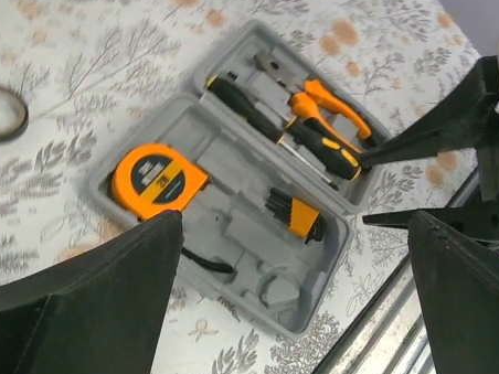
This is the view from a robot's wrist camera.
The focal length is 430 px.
Aligning the TCP with the floral table cover at column 88, row 0 requires a shift to the left.
Relative to the gripper, the grey case at column 280, row 279 is on the left.
The lateral correction needed for the tape measure at column 155, row 180 is to the left.
